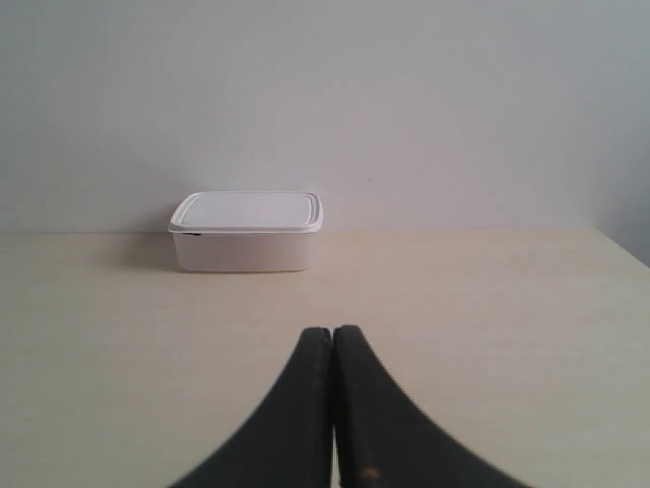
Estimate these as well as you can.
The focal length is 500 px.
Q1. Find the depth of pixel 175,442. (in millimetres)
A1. approximately 377 mm

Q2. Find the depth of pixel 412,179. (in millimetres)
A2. approximately 711 mm

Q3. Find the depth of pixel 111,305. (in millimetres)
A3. approximately 552 mm

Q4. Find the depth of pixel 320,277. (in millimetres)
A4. approximately 612 mm

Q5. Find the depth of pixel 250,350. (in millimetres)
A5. approximately 479 mm

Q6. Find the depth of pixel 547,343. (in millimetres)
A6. approximately 492 mm

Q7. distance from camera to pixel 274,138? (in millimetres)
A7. approximately 683 mm

